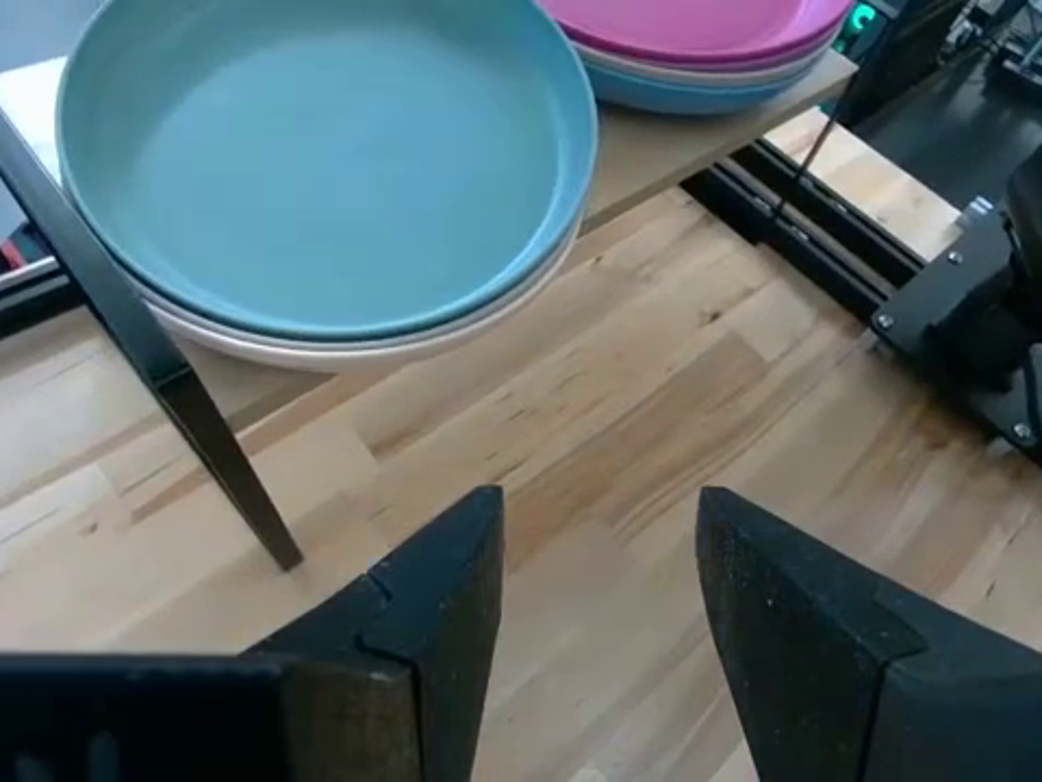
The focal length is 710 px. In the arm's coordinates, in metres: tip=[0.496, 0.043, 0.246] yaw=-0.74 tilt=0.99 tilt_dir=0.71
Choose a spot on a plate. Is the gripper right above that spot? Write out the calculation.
Plate: at (326, 150)
Going straight down, the gripper lands at: (467, 769)
Error right in the picture ≈ -0.081 m
Error up in the picture ≈ 0.183 m
Picture right, in the arm's axes = (cos(yaw), sin(yaw)) = (cos(-0.74), sin(-0.74)) = (0.738, -0.674)
Picture up, in the arm's axes = (-sin(yaw), cos(yaw)) = (0.674, 0.738)
Move = error right · picture right + error up · picture up = -0.081 · (0.738, -0.674) + 0.183 · (0.674, 0.738) = (0.064, 0.190) m
New position = tip + move = (0.496, 0.043) + (0.064, 0.190) = (0.560, 0.233) m
Distance to move = √(0.064² + 0.190²) = 0.200 m
Lined up (within 0.02 m)? 0.200 ≥ 0.02, so no
